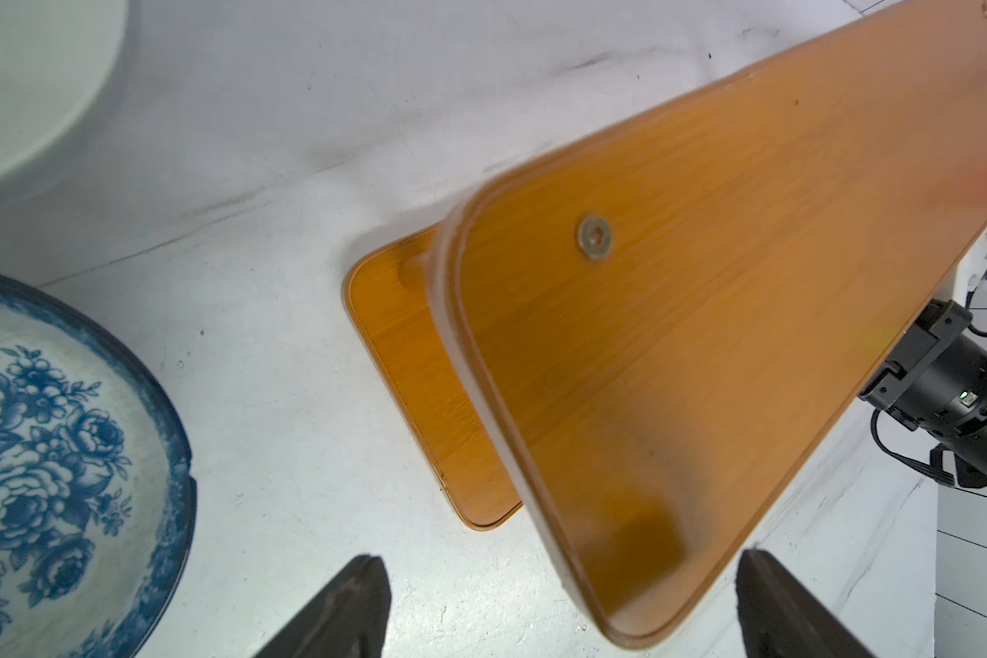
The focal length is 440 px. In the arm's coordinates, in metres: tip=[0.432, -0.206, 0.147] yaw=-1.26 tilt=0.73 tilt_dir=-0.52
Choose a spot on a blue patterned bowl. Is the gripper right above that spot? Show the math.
Blue patterned bowl: pixel (43, 450)
Going straight down, the gripper lands at: (549, 569)
Offset right in the picture: about -0.108 m
Offset up in the picture: about 0.013 m
Picture right, in the arm's axes = (cos(yaw), sin(yaw)) = (cos(-1.26), sin(-1.26)) = (0.306, -0.952)
Picture up, in the arm's axes = (-sin(yaw), cos(yaw)) = (0.952, 0.306)
Move = offset right * picture right + offset up * picture up = -0.108 * (0.306, -0.952) + 0.013 * (0.952, 0.306) = (-0.021, 0.107) m
New position = tip + move = (0.432, -0.206) + (-0.021, 0.107) = (0.411, -0.099) m
Distance to move = sqrt((-0.021)^2 + 0.107^2) = 0.109 m
Lined up (within 0.02 m)? 0.109 >= 0.02, so no
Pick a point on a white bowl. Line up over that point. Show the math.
White bowl: pixel (25, 93)
Going straight down, the gripper lands at: (549, 569)
Offset right in the picture: about -0.114 m
Offset up in the picture: about 0.117 m
Picture right, in the arm's axes = (cos(yaw), sin(yaw)) = (cos(-1.26), sin(-1.26)) = (0.306, -0.952)
Picture up, in the arm's axes = (-sin(yaw), cos(yaw)) = (0.952, 0.306)
Move = offset right * picture right + offset up * picture up = -0.114 * (0.306, -0.952) + 0.117 * (0.952, 0.306) = (0.076, 0.144) m
New position = tip + move = (0.432, -0.206) + (0.076, 0.144) = (0.508, -0.062) m
Distance to move = sqrt(0.076^2 + 0.144^2) = 0.163 m
Lined up already (within 0.02 m)? 0.163 >= 0.02, so no
